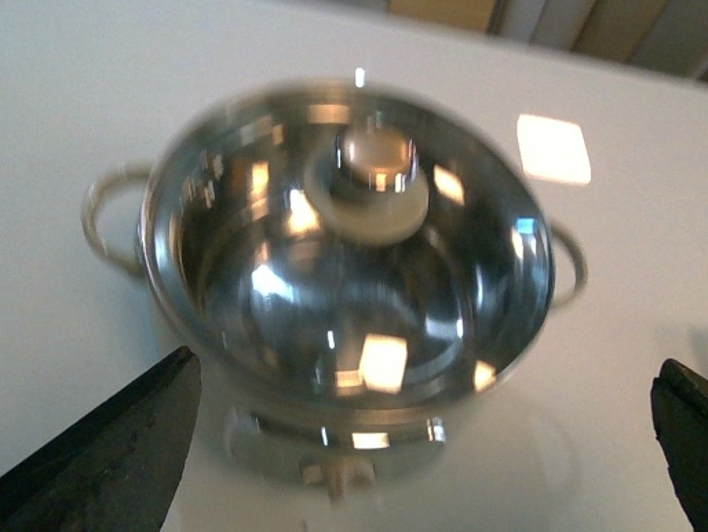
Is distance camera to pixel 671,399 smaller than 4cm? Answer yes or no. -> No
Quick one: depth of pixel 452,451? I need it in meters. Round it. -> Maybe 0.40m.
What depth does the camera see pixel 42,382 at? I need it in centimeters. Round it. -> It's 39cm away.
